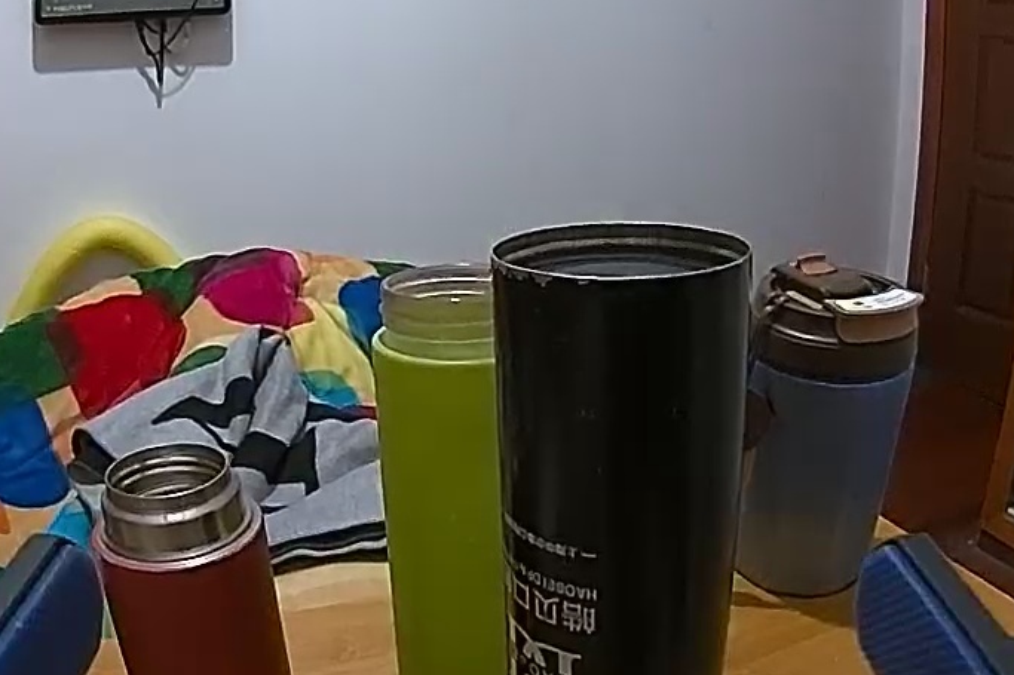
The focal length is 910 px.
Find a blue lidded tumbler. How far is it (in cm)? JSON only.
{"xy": [832, 425], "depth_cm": 37.7}
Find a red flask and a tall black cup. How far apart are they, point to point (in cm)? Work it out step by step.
Red flask: at (201, 617), depth ≈ 27.2 cm
Tall black cup: at (619, 558), depth ≈ 20.7 cm
Difference in the image plane ≈ 13.1 cm
Depth difference = 27.2 - 20.7 = 6.5 cm
Straight-line distance = √(difference in the image plane² + depth difference²) = √(13.1² + 6.5²) = 14.6 cm
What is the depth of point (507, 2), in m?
1.997
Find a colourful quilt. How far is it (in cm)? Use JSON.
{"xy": [8, 454], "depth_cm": 76.8}
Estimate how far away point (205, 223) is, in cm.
188.3
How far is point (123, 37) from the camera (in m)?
1.723
